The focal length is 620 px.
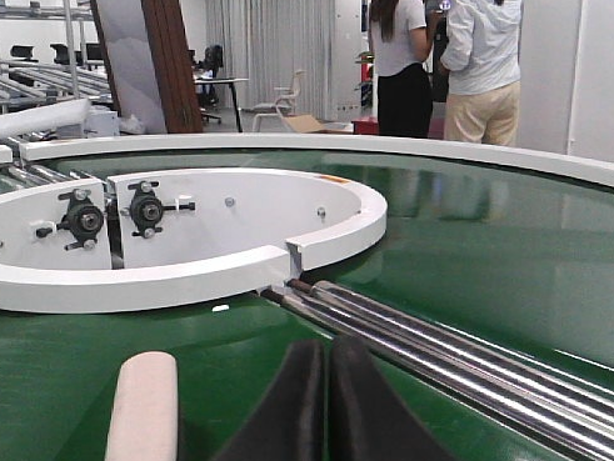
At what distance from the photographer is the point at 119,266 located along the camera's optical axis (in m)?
1.12

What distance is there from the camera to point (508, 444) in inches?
16.57

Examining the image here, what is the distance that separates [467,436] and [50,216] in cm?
80.1

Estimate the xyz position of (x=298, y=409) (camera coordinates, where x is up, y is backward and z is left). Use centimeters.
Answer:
(-2.9, -10.1, 0.1)

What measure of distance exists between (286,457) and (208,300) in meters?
0.58

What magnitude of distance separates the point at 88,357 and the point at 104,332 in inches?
1.80

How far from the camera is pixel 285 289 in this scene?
2.258 ft

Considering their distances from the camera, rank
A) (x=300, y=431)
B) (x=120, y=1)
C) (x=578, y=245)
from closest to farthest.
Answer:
(x=300, y=431)
(x=578, y=245)
(x=120, y=1)

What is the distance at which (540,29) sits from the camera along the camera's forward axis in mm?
3263

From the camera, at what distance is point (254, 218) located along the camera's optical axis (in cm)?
115.4

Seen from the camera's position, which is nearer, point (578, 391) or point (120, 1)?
point (578, 391)

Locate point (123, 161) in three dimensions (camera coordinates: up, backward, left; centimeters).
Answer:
(16.6, -150.6, 44.2)

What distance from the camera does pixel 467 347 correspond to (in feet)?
1.82

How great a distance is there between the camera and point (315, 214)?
1.09 meters

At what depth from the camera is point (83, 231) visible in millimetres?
1044

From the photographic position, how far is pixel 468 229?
3.013 feet

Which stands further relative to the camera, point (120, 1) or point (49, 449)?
point (120, 1)

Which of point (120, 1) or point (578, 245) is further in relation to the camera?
point (120, 1)

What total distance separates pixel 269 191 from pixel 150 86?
3.651ft

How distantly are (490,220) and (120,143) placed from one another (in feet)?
3.38

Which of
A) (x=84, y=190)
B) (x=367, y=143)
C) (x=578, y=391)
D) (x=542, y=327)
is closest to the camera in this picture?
(x=578, y=391)

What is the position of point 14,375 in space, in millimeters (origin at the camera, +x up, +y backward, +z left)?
(-120, -521, 241)

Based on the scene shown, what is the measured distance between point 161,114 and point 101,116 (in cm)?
20.2
